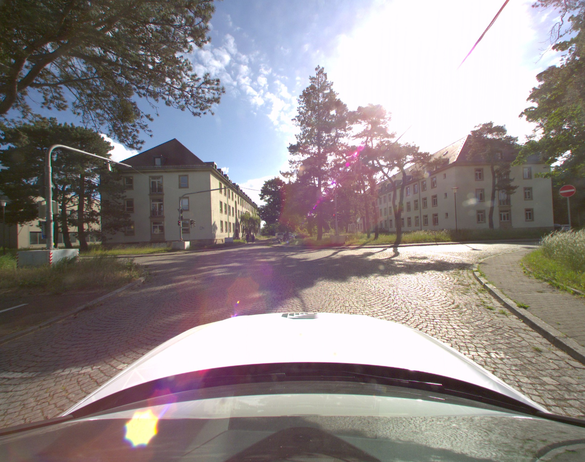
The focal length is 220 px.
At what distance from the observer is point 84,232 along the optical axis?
1043 inches

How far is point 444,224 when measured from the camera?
39.4 metres

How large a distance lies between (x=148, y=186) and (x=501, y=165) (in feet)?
156

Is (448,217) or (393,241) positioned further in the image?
(448,217)

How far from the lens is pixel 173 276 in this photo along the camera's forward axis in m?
8.68

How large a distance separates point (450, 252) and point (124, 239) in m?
41.1

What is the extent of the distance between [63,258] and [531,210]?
5755 cm

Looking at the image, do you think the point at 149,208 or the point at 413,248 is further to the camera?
the point at 149,208

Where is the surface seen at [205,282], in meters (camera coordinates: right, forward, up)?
(-3.02, 7.26, -1.71)

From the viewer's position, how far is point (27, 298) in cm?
553

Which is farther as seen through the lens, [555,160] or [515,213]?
[515,213]

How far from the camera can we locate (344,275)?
759cm

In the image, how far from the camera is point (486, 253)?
12.8 meters

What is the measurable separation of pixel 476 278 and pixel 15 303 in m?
12.4

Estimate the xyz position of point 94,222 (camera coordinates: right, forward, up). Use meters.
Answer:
(-24.52, 26.54, 0.85)

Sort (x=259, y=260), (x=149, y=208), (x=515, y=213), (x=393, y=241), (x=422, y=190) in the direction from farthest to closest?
(x=422, y=190), (x=515, y=213), (x=149, y=208), (x=393, y=241), (x=259, y=260)

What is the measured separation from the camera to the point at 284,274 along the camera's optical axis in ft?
26.3

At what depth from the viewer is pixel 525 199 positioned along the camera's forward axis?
120 ft

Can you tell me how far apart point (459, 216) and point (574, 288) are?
37875mm

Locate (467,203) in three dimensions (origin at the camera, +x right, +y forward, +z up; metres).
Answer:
(28.19, 36.17, 4.23)

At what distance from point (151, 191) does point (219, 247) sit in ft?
48.4

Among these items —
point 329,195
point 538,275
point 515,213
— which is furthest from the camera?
point 515,213

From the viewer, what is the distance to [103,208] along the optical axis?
33.5 metres
